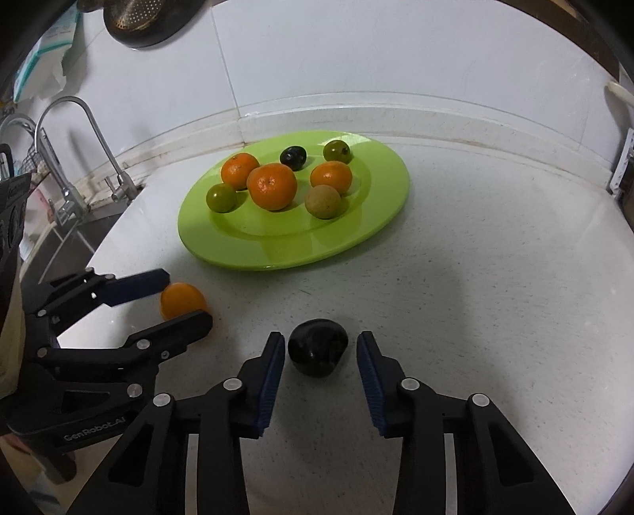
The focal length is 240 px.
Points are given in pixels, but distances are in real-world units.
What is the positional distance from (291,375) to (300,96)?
0.333m

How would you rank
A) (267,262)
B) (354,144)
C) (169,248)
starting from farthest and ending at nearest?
(354,144) → (169,248) → (267,262)

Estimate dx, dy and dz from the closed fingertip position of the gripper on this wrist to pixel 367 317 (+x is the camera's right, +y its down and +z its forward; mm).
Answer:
(26, -10, 10)

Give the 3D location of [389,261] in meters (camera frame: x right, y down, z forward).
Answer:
(0.047, -0.007, 0.161)

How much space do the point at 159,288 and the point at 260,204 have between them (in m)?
0.104

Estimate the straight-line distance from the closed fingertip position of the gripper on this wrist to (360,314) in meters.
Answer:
0.028

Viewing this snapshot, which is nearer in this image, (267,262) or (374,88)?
(267,262)

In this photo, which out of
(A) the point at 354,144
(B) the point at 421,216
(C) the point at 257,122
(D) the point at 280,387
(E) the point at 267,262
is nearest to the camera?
(D) the point at 280,387

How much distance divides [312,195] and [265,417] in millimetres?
151

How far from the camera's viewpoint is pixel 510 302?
128mm

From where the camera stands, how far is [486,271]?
0.145 meters

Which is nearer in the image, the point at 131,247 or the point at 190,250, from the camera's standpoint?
the point at 190,250

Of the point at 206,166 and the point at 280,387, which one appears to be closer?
the point at 280,387

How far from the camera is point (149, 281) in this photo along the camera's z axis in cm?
13.8

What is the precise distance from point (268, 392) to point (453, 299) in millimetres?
121

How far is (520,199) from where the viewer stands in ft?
0.614

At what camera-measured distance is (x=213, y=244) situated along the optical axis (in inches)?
6.86

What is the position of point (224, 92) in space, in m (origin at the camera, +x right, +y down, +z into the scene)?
(-0.143, -0.266, 0.268)

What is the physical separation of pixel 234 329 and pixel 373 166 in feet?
0.601

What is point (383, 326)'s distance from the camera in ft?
0.442

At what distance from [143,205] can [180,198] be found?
8.5 centimetres

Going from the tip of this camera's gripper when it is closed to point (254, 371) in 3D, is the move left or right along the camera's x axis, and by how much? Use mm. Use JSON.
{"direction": "left", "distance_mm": 26}

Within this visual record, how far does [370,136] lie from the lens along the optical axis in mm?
288

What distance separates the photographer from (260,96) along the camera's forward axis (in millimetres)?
275

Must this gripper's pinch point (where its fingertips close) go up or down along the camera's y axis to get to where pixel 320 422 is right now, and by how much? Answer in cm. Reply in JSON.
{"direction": "down", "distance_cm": 3.9}

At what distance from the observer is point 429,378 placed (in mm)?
112

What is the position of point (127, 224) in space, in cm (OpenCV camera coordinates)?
(-26.8, -6.7, 25.7)
